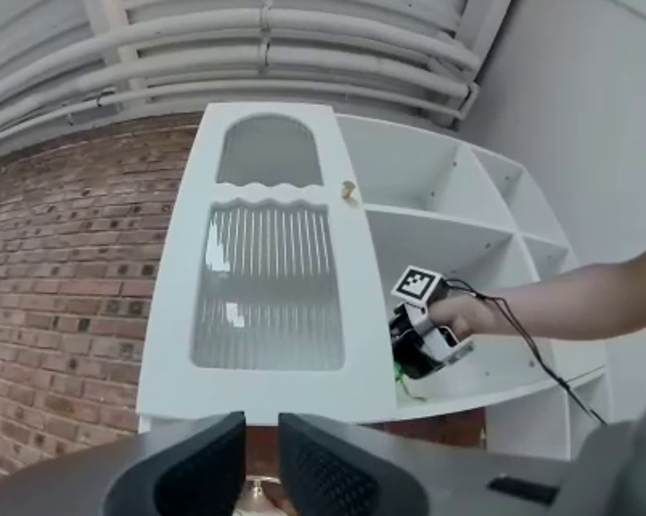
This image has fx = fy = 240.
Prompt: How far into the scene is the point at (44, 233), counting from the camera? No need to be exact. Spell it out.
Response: Fifty-five centimetres.

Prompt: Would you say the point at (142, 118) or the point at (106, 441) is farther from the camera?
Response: The point at (142, 118).

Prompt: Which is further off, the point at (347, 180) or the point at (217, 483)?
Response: The point at (347, 180).

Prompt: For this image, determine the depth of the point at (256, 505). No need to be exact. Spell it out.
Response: Twenty-five centimetres.

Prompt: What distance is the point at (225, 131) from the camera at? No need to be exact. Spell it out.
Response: Forty-six centimetres.

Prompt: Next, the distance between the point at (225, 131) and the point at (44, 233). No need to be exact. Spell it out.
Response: Eighty-six centimetres.

